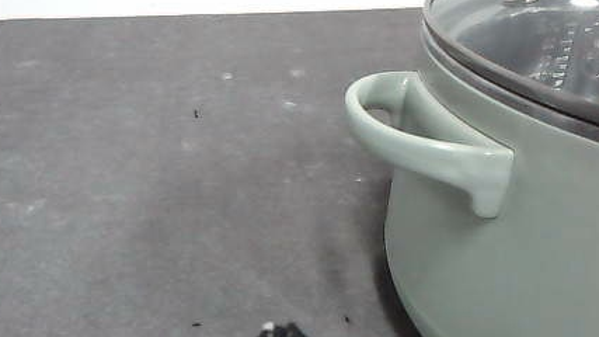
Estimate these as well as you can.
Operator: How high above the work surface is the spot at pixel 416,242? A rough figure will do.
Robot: It's 6 centimeters up.
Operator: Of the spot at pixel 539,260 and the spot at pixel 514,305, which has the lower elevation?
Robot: It's the spot at pixel 514,305.
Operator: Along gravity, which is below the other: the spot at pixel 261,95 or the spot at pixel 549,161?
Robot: The spot at pixel 261,95 is lower.
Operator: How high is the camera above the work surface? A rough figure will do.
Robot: It's 21 centimeters up.
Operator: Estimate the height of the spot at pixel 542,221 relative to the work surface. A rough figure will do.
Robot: It's 10 centimeters up.
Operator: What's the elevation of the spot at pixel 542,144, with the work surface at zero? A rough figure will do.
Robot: Its height is 13 centimeters.
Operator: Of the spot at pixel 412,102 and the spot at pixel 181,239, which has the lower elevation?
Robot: It's the spot at pixel 181,239.
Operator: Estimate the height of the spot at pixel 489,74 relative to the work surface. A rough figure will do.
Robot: Its height is 14 centimeters.
